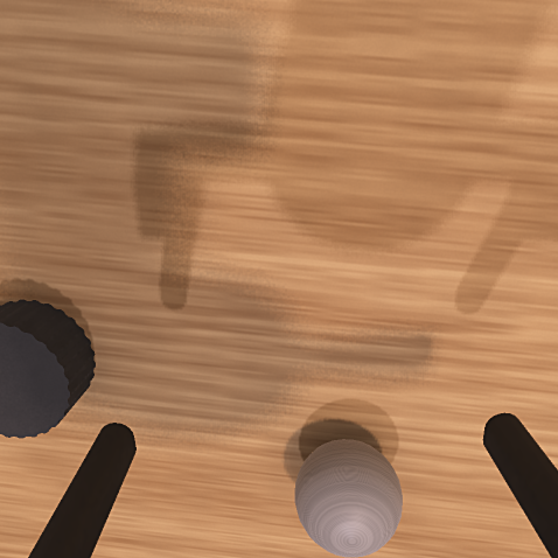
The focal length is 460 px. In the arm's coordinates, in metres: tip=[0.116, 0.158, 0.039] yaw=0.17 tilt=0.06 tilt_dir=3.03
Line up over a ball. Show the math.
Ball: pixel (348, 497)
Spot straight below the gripper: (308, 347)
Gap right in the picture ≈ 0.014 m
Gap up in the picture ≈ -0.041 m
Picture right, in the arm's axes = (cos(yaw), sin(yaw)) = (cos(0.17), sin(0.17)) = (0.986, 0.169)
Picture up, in the arm's axes = (-sin(yaw), cos(yaw)) = (-0.169, 0.986)
Move = gap right × picture right + gap up × picture up = 0.014 × (0.986, 0.169) + (-0.041) × (-0.169, 0.986) = (0.021, -0.038) m
New position = tip + move = (0.116, 0.158) + (0.021, -0.038) = (0.137, 0.120) m
Length of the move = √(0.021² + (-0.038)²) = 0.043 m
Lined up to begin with (within 0.02 m)? 0.043 ≥ 0.02, so no
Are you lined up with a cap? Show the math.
Cap: pixel (18, 368)
Spot straight below the gripper: (308, 347)
Gap right in the picture ≈ -0.110 m
Gap up in the picture ≈ 0.004 m
Picture right, in the arm's axes = (cos(yaw), sin(yaw)) = (cos(0.17), sin(0.17)) = (0.986, 0.169)
Picture up, in the arm's axes = (-sin(yaw), cos(yaw)) = (-0.169, 0.986)
Move = gap right × picture right + gap up × picture up = -0.110 × (0.986, 0.169) + 0.004 × (-0.169, 0.986) = (-0.109, -0.015) m
New position = tip + move = (0.116, 0.158) + (-0.109, -0.015) = (0.007, 0.143) m
Length of the move = √((-0.109)² + (-0.015)²) = 0.110 m
Lined up (within 0.02 m)? 0.110 ≥ 0.02, so no
